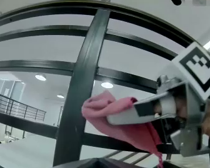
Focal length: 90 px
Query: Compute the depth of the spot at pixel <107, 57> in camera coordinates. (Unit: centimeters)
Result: roughly 370.4 centimeters
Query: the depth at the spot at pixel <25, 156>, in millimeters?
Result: roughly 892 millimeters
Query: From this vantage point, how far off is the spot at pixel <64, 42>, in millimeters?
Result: roughly 3317 millimeters
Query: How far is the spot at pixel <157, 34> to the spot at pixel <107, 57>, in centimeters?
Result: roughly 186.4 centimeters
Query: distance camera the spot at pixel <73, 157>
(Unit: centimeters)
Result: roughly 16.3 centimeters
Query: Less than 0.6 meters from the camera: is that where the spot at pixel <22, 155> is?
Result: no
